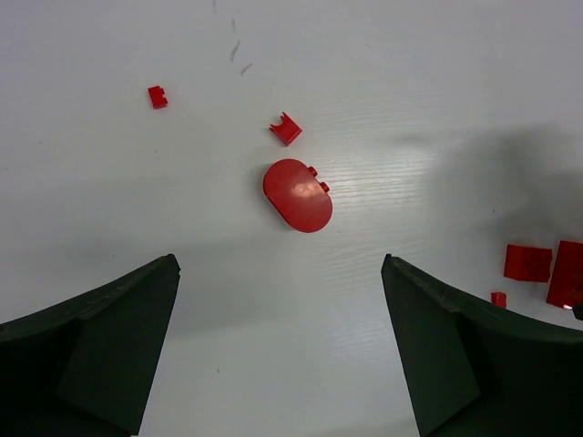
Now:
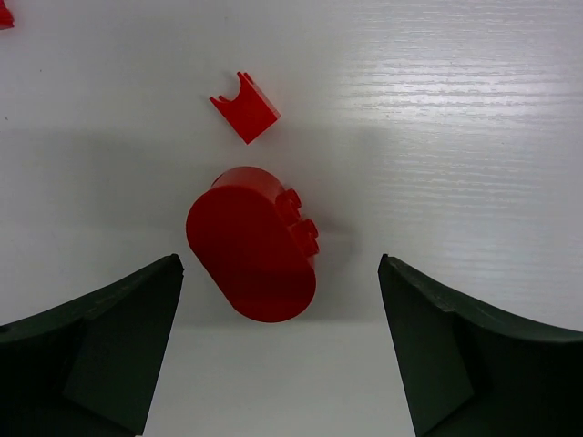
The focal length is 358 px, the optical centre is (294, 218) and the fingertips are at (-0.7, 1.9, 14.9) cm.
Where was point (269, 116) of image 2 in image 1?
[297, 129]
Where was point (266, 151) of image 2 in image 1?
[296, 149]
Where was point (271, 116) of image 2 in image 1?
[299, 129]
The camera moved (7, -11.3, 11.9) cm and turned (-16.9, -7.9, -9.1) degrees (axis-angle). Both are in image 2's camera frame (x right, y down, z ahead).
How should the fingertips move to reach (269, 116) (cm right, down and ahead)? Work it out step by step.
Same point in image 1: (297, 129)
Lens distortion: small
Corrected for the turn = (297, 129) rotated by (16.9, 7.9, 9.1) degrees = (376, 8)
Shift in y = 8 - 116 = -108 px
Pixels from centre = 8 - 218 = -210 px
Depth = (focal length * move down - pixels from centre * move ahead) / shift = (358 * (-11.3) - (-210) * 11.9) / (-108) = (-4045.4 - (-2499)) / (-108) = -1546.4 / (-108) = 14.3 cm
Right of the camera = (x - centre x) * depth / focal length = (269 - 294) * 14.3 / 358 = -1.0 cm
Down from the camera = (y - centre y) * depth / focal length = (116 - 218) * 14.3 / 358 = -4.1 cm
Offset = (right, down, depth) - fingertips = (-1.0, -4.1, 14.3) - (-0.7, 1.9, 14.9) = (-0.3, -6.0, -0.6) cm
Is that point where the fingertips would close? no
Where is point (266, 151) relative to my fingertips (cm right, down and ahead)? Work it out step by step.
Same point in image 1: (296, 149)
Lens distortion: small
Corrected for the turn = (296, 149) rotated by (16.9, 7.9, 9.1) degrees = (370, 33)
Shift in y = 33 - 151 = -118 px
Pixels from centre = 33 - 218 = -185 px
Depth = (focal length * move down - pixels from centre * move ahead) / shift = (358 * (-11.3) - (-185) * 11.9) / (-118) = (-4045.4 - (-2201.5)) / (-118) = -1843.9 / (-118) = 15.6 cm
Right of the camera = (x - centre x) * depth / focal length = (266 - 294) * 15.6 / 358 = -1.2 cm
Down from the camera = (y - centre y) * depth / focal length = (151 - 218) * 15.6 / 358 = -2.9 cm
Offset = (right, down, depth) - fingertips = (-1.2, -2.9, 15.6) - (-0.7, 1.9, 14.9) = (-0.5, -4.8, 0.7) cm
Is that point where the fingertips would close? no
